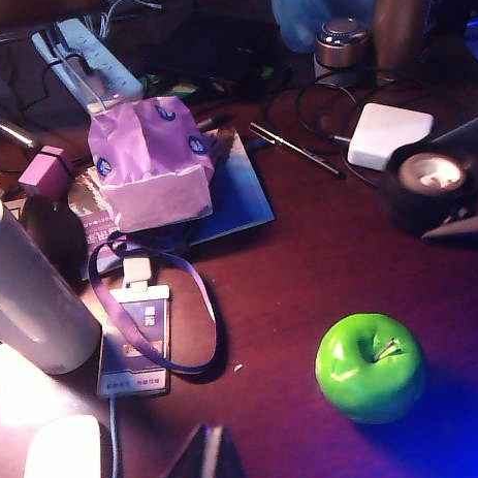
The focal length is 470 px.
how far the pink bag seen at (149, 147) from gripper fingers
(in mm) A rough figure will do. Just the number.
387
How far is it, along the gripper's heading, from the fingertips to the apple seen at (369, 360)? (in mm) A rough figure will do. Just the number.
191
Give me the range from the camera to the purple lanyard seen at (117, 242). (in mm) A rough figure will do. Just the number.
480
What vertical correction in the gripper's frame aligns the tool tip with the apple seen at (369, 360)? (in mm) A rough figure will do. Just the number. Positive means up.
-156
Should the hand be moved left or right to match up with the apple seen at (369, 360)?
right
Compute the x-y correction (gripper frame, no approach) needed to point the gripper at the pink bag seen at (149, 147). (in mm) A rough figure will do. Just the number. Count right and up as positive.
-97, -55
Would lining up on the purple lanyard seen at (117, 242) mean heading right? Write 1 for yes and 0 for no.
0
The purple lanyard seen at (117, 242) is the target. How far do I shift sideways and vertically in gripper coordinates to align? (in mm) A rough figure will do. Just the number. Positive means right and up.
-138, -150
